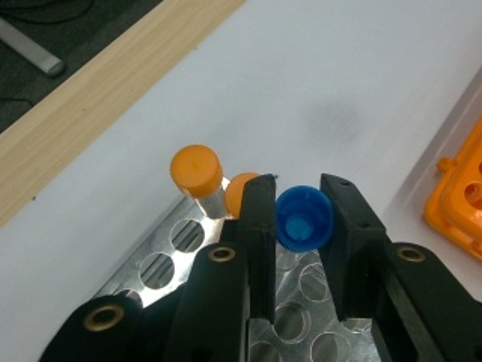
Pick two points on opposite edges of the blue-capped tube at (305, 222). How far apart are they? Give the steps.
Real size ≈ 1.8 cm
Endpoints: (305, 186), (305, 251)
Size in pixels = 251 - 186 = 65 px
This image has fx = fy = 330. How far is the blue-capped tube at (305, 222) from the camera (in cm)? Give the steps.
Distance = focal length × real size / size in pixels = 330 × 1.8 / 65 = 9.1 cm
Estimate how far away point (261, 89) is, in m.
0.307
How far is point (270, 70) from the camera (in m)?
0.316
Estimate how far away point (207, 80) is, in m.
0.312
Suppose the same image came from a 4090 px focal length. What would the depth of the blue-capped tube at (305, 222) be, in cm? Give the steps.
Distance = focal length × real size / size in pixels = 4090 × 1.8 / 65 = 113.3 cm
